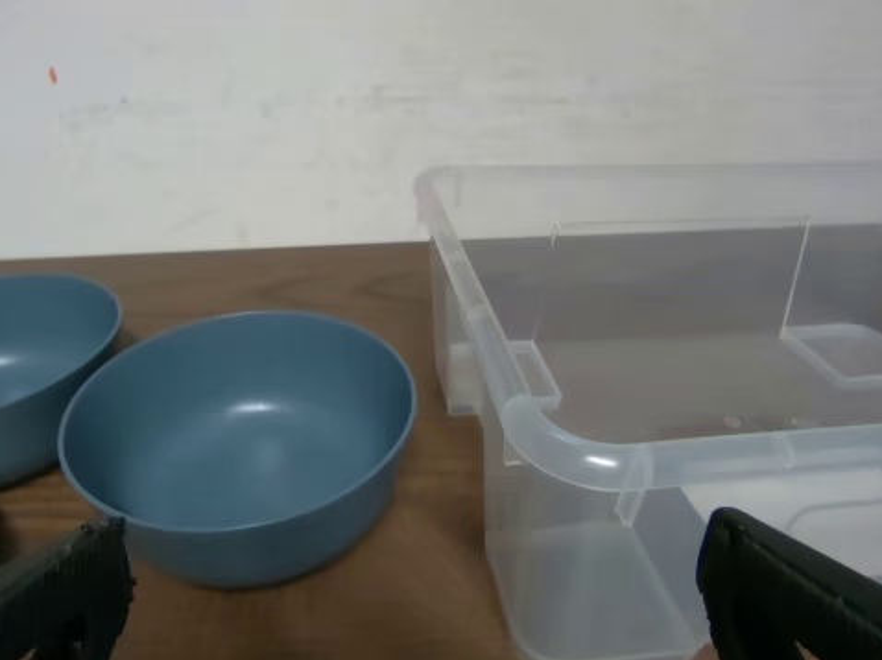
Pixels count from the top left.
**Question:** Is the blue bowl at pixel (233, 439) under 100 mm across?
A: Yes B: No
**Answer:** B

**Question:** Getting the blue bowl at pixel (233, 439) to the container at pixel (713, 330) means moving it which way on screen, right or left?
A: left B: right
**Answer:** B

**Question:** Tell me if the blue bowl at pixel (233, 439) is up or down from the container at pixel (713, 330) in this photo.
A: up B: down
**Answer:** B

